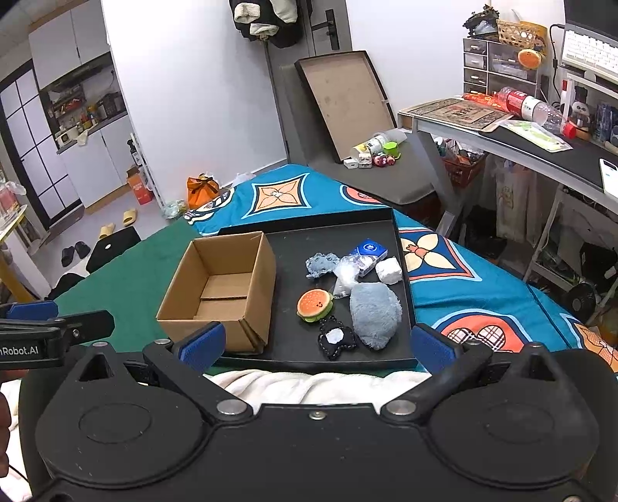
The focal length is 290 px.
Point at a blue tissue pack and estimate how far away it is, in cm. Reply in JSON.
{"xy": [370, 251], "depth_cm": 51.6}
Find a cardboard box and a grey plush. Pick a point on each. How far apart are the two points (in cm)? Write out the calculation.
Cardboard box: pixel (224, 277), depth: about 55.0 cm
Grey plush: pixel (374, 306), depth: about 37.1 cm
Gap in the image plane: about 26.1 cm
Depth gap = 55.0 - 37.1 = 17.9 cm
Distance = sqrt(gap in the image plane^2 + depth gap^2) = sqrt(26.1^2 + 17.9^2) = 31.6 cm
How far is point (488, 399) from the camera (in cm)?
5.3
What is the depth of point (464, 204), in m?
0.844
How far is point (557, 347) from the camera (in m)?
0.315
